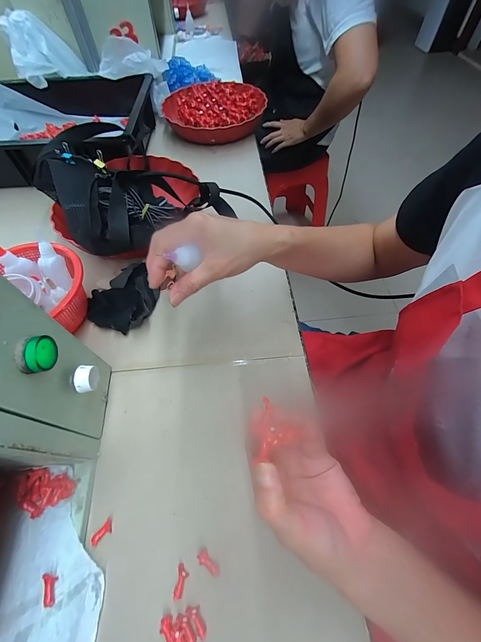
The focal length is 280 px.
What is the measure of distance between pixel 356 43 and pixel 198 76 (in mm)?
386

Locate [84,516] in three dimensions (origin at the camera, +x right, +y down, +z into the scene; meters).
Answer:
(-0.151, 0.185, 0.277)

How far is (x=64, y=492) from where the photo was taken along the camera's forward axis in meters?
0.276

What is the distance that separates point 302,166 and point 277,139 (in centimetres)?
17.6

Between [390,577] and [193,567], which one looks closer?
[390,577]

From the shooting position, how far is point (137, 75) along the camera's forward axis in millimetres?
614

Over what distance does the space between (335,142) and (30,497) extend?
1149 millimetres

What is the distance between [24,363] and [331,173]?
1.142 m

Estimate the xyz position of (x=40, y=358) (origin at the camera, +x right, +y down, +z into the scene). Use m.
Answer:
(-0.153, 0.027, 0.213)

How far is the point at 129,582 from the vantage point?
0.852ft

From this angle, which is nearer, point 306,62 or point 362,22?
point 362,22

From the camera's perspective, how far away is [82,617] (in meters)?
0.244

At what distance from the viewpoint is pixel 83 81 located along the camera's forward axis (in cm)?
63.0

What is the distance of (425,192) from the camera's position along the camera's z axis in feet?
1.041

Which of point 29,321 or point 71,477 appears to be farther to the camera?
point 71,477

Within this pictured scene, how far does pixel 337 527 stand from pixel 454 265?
0.714ft

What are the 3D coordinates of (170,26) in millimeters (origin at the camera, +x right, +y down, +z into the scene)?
(-279, -1167, 1046)

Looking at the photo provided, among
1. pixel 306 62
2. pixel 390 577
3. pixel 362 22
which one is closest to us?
pixel 390 577

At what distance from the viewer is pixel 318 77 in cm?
74.5

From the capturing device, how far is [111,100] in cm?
69.1

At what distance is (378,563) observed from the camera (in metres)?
0.202

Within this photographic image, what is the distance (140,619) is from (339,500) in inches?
7.79

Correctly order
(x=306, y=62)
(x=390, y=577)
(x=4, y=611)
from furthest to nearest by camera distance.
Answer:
1. (x=306, y=62)
2. (x=4, y=611)
3. (x=390, y=577)
